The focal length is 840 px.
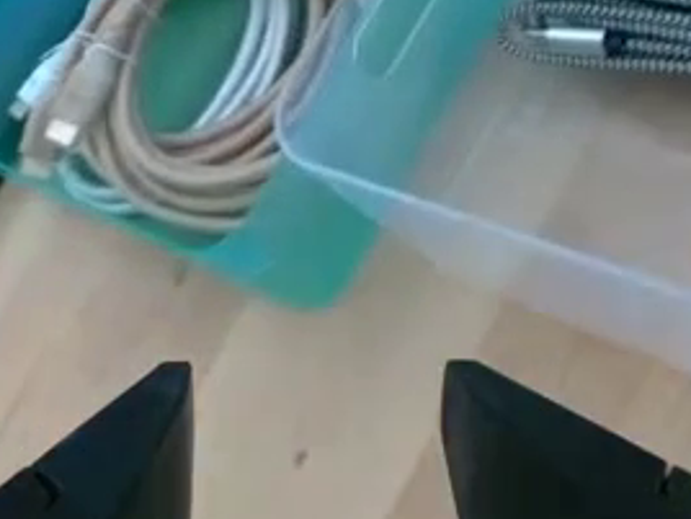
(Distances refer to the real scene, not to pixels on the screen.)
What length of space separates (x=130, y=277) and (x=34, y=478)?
296 millimetres

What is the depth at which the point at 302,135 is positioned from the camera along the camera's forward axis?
250 mm

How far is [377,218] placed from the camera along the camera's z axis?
0.831ft

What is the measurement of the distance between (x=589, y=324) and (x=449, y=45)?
0.11m

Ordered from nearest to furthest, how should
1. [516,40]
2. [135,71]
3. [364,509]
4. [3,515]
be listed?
1. [3,515]
2. [364,509]
3. [516,40]
4. [135,71]

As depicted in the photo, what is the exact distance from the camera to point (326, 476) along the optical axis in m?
0.27

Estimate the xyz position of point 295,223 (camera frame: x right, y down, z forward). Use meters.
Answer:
(-0.017, -0.012, 0.266)

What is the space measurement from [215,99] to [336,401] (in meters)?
0.16

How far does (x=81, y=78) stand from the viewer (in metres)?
0.34

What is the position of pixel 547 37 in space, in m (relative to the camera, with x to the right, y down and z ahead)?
(0.062, -0.070, 0.270)

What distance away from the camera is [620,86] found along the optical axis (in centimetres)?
28.1

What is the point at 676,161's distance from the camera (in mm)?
261

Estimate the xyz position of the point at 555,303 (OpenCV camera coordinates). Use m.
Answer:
(0.061, 0.013, 0.258)

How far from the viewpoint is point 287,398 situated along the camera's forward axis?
0.29m

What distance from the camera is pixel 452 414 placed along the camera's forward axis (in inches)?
4.15

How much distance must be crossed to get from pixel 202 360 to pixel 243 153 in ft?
0.28

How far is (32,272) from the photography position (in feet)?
1.30

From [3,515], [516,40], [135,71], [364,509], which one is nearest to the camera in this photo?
[3,515]

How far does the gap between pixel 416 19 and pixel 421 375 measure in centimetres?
11.5

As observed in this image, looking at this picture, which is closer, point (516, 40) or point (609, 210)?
point (609, 210)

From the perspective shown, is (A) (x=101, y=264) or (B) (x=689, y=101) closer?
(B) (x=689, y=101)

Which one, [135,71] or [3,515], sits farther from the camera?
[135,71]

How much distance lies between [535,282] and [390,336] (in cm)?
5.1
